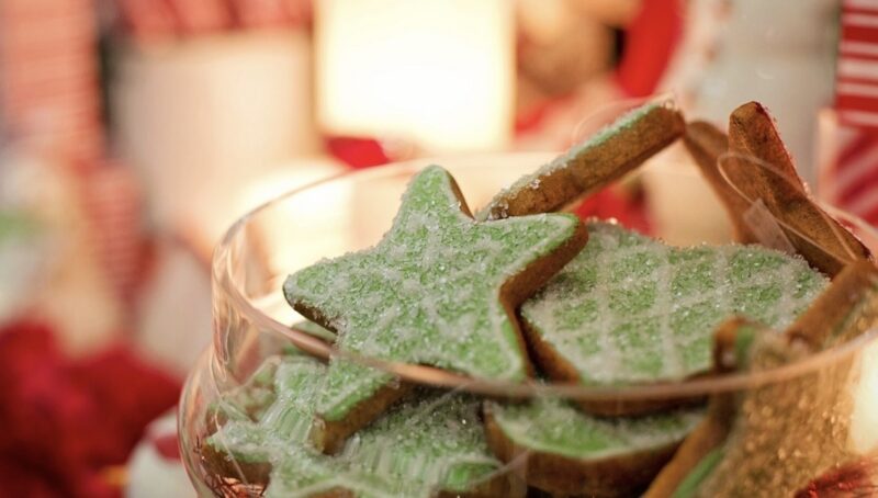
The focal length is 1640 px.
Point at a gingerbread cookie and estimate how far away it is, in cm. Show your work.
Position in the image: (654, 307)
Edge pixels: (527, 334), (817, 272)
Size in pixels = √((817 - 527)² + (334 - 272)²) = 297 px
Actual size ≈ 6.4 cm
Depth = focal length × actual size / size in pixels = 1640 × 6.4 / 297 = 35.3 cm
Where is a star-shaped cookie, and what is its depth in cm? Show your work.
Position in the image: (428, 297)
Edge pixels: (318, 400), (566, 214)
Size in pixels = √((566 - 318)² + (400 - 214)²) = 310 px
Actual size ≈ 6.8 cm
Depth = focal length × actual size / size in pixels = 1640 × 6.8 / 310 = 36.0 cm
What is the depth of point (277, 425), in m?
0.356
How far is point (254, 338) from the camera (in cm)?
36.3
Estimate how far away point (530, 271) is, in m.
0.355
